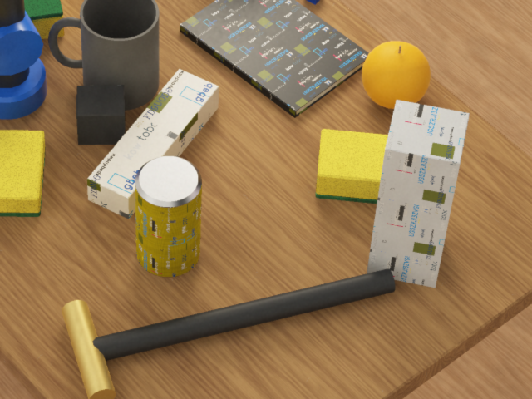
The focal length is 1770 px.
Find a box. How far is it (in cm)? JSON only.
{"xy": [153, 140], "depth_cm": 188.7}
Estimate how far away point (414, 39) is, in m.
2.965
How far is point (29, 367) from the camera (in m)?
1.738
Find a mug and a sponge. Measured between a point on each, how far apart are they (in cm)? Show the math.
Mug: pixel (112, 54), depth ~ 189.2 cm
Sponge: pixel (350, 165), depth ~ 187.2 cm
Gap across the image ~ 28.0 cm
Depth gap = 189.2 - 187.2 = 2.0 cm
Straight-line distance = sqrt(gap across the image**2 + depth gap**2) = sqrt(28.0**2 + 2.0**2) = 28.1 cm
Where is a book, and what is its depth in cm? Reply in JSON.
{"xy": [277, 49], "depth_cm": 201.6}
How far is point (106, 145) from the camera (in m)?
1.926
